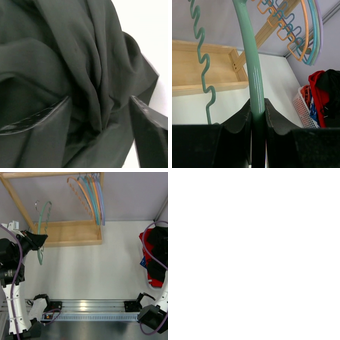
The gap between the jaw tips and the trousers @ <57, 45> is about 6.6 cm.
